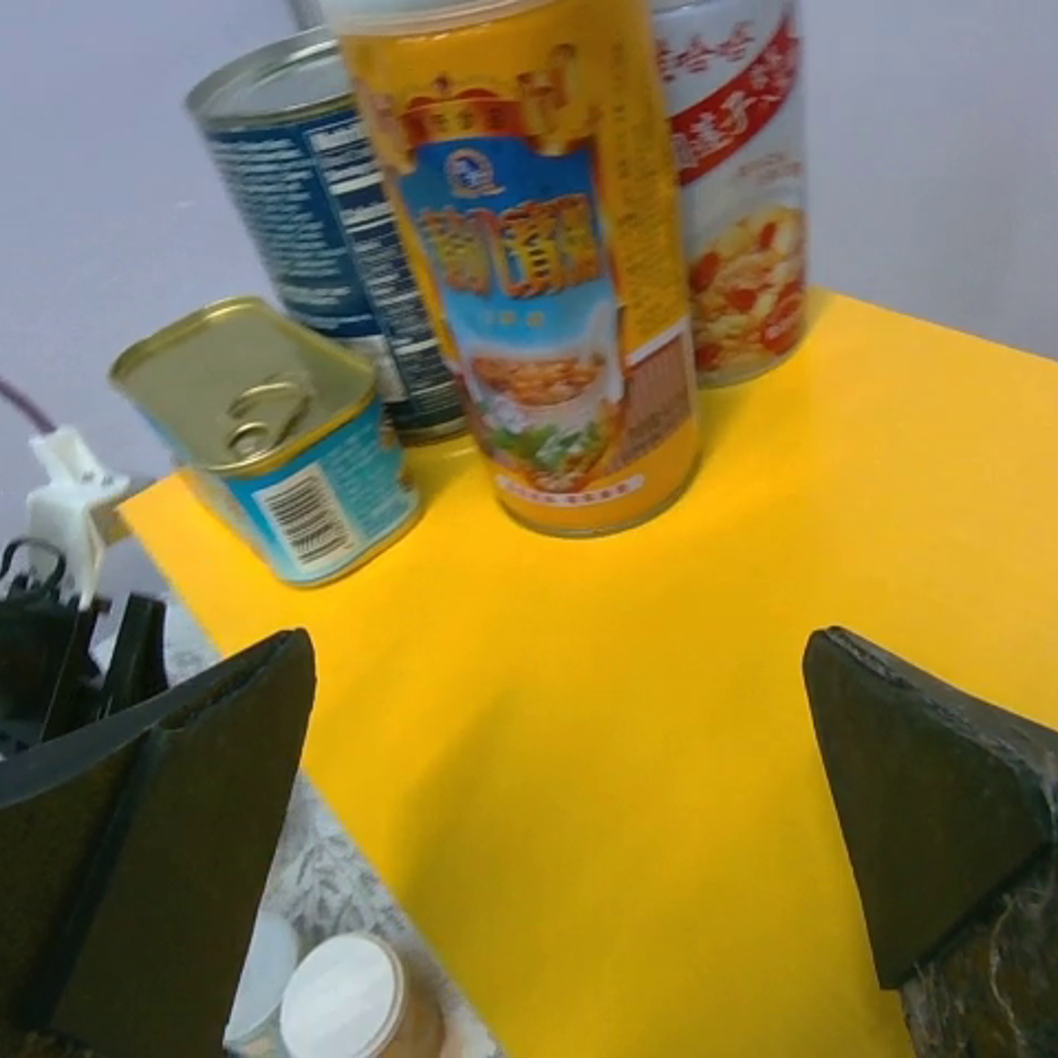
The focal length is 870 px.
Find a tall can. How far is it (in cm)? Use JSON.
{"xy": [276, 111], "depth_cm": 21.9}
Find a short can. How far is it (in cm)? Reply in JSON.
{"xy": [265, 408], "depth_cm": 23.8}
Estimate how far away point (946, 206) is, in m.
0.55
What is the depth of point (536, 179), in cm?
17.5
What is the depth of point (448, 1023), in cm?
48.6
